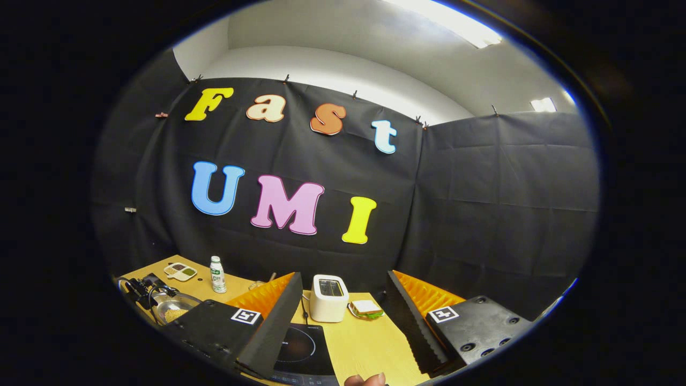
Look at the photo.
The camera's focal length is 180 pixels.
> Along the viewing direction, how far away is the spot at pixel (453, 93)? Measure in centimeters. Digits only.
214.0
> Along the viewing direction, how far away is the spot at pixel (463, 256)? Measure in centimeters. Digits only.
72.7
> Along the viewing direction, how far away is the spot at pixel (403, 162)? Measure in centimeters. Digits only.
118.5
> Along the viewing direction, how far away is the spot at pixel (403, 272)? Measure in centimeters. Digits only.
102.1
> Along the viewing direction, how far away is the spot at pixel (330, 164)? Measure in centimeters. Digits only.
102.1
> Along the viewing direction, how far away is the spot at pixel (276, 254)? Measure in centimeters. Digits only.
87.6
